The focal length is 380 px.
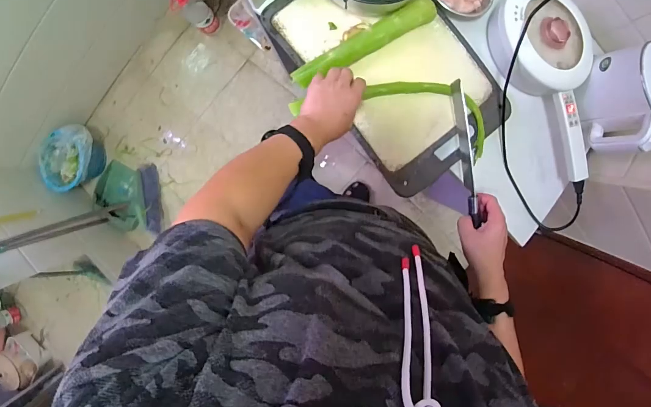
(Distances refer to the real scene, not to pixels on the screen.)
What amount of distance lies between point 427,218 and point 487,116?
74.7 centimetres

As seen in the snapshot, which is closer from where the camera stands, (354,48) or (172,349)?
(172,349)

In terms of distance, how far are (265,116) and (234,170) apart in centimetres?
104.1

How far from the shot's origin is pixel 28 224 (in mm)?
921

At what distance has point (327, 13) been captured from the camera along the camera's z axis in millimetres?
611

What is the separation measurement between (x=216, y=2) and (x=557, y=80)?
47.77 inches

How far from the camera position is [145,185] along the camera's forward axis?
127.1 centimetres

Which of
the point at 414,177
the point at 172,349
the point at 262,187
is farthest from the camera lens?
the point at 414,177

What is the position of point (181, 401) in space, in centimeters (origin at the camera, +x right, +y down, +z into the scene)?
(-7.3, 10.8, 17.1)

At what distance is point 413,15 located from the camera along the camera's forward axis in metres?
0.575

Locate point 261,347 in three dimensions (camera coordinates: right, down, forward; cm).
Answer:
(-3.8, 9.1, 22.2)

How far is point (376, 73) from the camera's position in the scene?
60.9 centimetres

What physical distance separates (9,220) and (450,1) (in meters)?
1.281

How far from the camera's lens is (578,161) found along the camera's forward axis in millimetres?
556

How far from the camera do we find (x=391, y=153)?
2.122ft

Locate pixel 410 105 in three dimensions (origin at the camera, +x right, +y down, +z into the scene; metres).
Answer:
(0.156, -0.172, 0.646)

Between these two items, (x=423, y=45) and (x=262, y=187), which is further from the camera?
(x=423, y=45)

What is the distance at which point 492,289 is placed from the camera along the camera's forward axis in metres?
0.506

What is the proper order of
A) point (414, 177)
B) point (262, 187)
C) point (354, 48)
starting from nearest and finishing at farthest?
1. point (262, 187)
2. point (354, 48)
3. point (414, 177)

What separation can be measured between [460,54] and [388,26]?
0.148m

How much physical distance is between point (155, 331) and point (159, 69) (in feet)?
4.446

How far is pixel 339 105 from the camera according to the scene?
54.4 centimetres

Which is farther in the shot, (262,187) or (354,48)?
(354,48)
